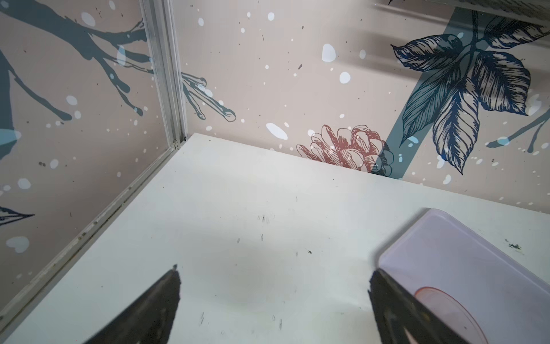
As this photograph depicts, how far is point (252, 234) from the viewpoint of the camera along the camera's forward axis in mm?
335

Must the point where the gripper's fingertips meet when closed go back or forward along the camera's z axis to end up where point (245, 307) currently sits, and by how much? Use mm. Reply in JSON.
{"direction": "forward", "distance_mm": 160}

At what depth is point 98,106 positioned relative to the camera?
32.4 centimetres

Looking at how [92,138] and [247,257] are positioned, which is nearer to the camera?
[247,257]

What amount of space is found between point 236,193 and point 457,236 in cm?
47.1

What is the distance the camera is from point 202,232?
322 mm

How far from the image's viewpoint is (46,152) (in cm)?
26.6

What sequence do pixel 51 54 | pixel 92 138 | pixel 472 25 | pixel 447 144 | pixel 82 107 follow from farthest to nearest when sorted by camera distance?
pixel 447 144 > pixel 472 25 > pixel 92 138 > pixel 82 107 > pixel 51 54

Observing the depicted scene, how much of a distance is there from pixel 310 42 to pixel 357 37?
9.2cm

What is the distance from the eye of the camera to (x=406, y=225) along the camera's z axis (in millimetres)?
406

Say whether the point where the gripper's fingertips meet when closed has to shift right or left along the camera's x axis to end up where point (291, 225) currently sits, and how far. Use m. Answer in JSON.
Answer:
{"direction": "right", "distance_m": 0.033}

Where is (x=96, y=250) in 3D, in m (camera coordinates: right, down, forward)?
(-0.254, 0.111, 0.276)

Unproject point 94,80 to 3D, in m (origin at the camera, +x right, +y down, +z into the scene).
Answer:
(-0.289, -0.131, 0.310)

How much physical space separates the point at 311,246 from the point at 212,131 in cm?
38.5

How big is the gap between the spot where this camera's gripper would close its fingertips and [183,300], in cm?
22.2

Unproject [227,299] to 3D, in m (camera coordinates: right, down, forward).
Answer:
(-0.062, 0.164, 0.258)

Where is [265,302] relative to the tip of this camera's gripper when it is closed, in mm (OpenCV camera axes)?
(-11, 120, 168)

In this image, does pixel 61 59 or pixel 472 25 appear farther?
pixel 472 25

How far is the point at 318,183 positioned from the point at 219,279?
0.286 m

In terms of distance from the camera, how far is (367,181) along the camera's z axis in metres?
0.496

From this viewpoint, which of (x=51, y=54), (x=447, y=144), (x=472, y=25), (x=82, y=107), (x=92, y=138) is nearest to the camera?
(x=51, y=54)

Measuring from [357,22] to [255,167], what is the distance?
13.62 inches

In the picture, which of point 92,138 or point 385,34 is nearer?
point 92,138

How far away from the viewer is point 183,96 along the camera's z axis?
49.5 cm

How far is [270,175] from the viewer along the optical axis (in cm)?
45.4

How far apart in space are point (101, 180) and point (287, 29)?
1.481ft

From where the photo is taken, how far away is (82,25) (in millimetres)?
278
